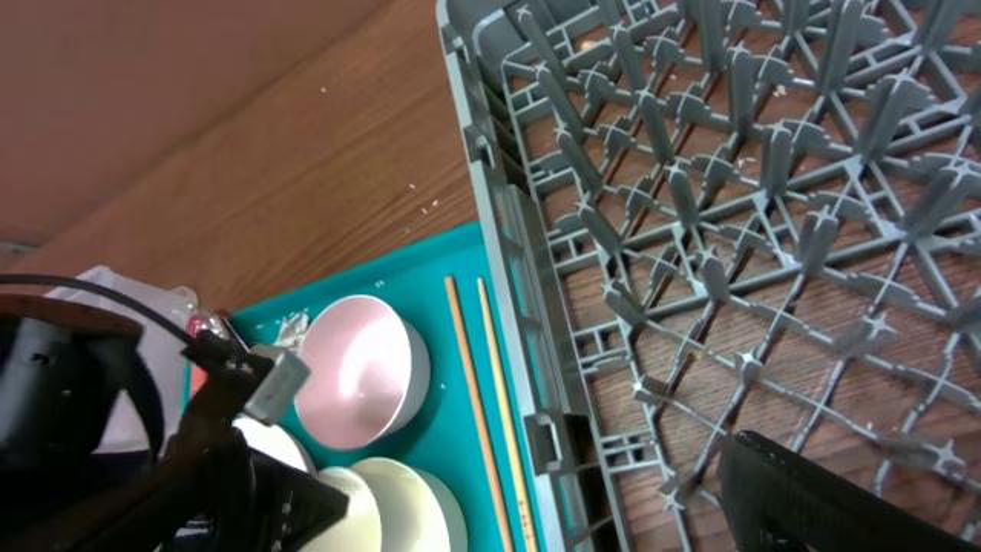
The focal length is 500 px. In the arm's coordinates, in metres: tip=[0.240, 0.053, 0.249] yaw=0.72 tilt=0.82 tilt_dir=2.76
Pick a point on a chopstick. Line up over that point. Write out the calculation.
Chopstick: at (451, 284)
Going straight down, the gripper lands at: (663, 432)
Error right in the picture ≈ -0.162 m
Error up in the picture ≈ 0.116 m
Picture right, in the arm's axes = (cos(yaw), sin(yaw)) = (cos(0.72), sin(0.72)) = (0.752, 0.659)
Picture up, in the arm's axes = (-sin(yaw), cos(yaw)) = (-0.659, 0.752)
Move = error right · picture right + error up · picture up = -0.162 · (0.752, 0.659) + 0.116 · (-0.659, 0.752) = (-0.198, -0.020) m
Target = tip + move = (0.240, 0.053) + (-0.198, -0.020) = (0.042, 0.033) m
Length of the move = √((-0.198)² + (-0.020)²) = 0.199 m
Already lined up (within 0.02 m)? 0.199 ≥ 0.02, so no
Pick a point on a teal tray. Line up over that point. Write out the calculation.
Teal tray: at (437, 443)
Going straight down, the gripper lands at: (663, 432)
Error right in the picture ≈ -0.171 m
Error up in the picture ≈ -0.012 m
Picture right, in the arm's axes = (cos(yaw), sin(yaw)) = (cos(0.72), sin(0.72)) = (0.752, 0.659)
Picture up, in the arm's axes = (-sin(yaw), cos(yaw)) = (-0.659, 0.752)
Move = error right · picture right + error up · picture up = -0.171 · (0.752, 0.659) + (-0.012) · (-0.659, 0.752) = (-0.121, -0.122) m
Target = tip + move = (0.240, 0.053) + (-0.121, -0.122) = (0.119, -0.069) m
Length of the move = √((-0.121)² + (-0.122)²) = 0.172 m
Already lined up (within 0.02 m)? 0.172 ≥ 0.02, so no
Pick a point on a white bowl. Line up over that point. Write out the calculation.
White bowl: at (423, 528)
Going straight down, the gripper lands at: (663, 432)
Error right in the picture ≈ -0.148 m
Error up in the picture ≈ -0.061 m
Picture right, in the arm's axes = (cos(yaw), sin(yaw)) = (cos(0.72), sin(0.72)) = (0.752, 0.659)
Picture up, in the arm's axes = (-sin(yaw), cos(yaw)) = (-0.659, 0.752)
Move = error right · picture right + error up · picture up = -0.148 · (0.752, 0.659) + (-0.061) · (-0.659, 0.752) = (-0.071, -0.143) m
Target = tip + move = (0.240, 0.053) + (-0.071, -0.143) = (0.169, -0.090) m
Length of the move = √((-0.071)² + (-0.143)²) = 0.160 m
Already lined up (within 0.02 m)? 0.160 ≥ 0.02, so no
